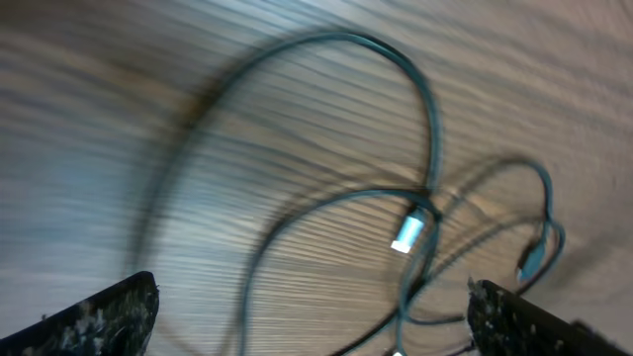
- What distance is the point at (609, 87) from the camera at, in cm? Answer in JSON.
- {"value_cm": 19.5}
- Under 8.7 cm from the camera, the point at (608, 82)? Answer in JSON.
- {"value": false}
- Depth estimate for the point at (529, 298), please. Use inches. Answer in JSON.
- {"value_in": 13.1}
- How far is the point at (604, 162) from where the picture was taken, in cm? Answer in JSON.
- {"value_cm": 23.9}
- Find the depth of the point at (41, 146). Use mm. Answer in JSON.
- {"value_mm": 111}
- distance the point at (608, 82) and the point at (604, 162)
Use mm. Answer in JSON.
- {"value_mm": 77}
